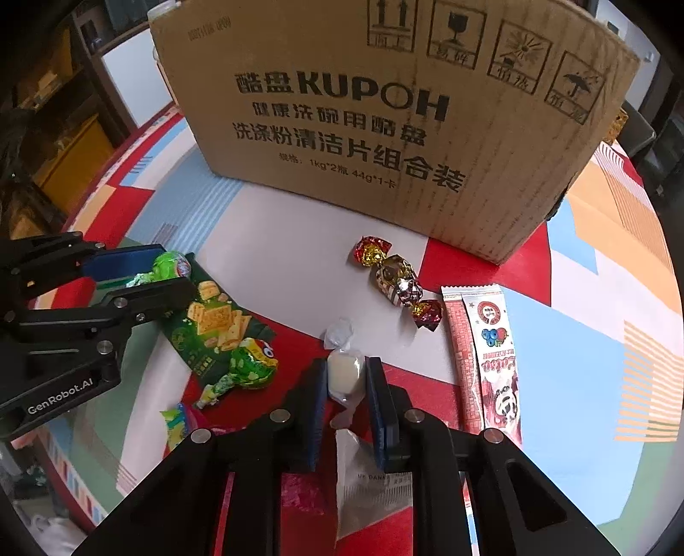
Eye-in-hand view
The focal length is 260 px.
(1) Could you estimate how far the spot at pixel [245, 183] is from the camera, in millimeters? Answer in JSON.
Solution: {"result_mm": 184}
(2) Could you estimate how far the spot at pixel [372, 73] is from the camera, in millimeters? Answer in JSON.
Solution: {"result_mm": 73}
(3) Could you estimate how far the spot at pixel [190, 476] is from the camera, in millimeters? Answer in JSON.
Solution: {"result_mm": 46}
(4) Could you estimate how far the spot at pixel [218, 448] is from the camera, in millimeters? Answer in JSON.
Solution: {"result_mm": 62}
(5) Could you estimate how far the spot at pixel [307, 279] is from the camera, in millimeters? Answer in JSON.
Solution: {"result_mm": 150}
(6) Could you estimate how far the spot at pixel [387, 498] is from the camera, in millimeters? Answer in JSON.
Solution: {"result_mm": 76}
